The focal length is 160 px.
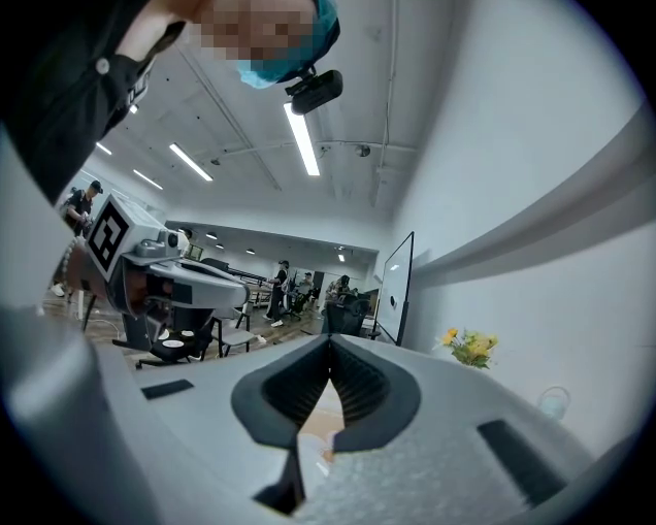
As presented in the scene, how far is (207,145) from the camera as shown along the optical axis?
2654 millimetres

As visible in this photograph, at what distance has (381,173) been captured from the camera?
224.6 cm

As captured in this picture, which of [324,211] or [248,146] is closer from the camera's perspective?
[248,146]

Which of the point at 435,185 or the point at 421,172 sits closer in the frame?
the point at 435,185

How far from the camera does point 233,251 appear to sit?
5.515 meters

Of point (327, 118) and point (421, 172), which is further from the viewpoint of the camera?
point (327, 118)

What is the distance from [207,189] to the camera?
175.27 inches

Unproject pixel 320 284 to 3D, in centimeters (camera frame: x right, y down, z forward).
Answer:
(-25.8, 72.4, 513.9)

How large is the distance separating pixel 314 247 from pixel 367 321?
3.299 meters

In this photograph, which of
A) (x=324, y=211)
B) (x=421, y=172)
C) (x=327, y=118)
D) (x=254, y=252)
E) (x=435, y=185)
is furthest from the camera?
(x=254, y=252)

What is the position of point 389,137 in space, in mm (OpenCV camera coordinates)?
(778, -1584, 1575)

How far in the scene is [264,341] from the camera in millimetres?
2384

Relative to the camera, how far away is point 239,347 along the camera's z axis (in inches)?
79.79

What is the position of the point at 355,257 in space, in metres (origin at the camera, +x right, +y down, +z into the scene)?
(0.898, -0.169, 5.049)

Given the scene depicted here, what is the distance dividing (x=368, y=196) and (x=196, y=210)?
5719mm

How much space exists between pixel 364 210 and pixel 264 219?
2509mm

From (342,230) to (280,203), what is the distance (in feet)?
5.999

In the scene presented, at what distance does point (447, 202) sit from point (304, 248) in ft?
15.193

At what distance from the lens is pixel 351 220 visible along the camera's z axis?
3366 mm

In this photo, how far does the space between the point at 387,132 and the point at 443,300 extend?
1908mm

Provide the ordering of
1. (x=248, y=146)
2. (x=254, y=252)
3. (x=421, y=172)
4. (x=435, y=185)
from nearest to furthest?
(x=435, y=185)
(x=421, y=172)
(x=248, y=146)
(x=254, y=252)

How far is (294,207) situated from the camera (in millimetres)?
3693

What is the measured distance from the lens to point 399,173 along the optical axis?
6.780 ft
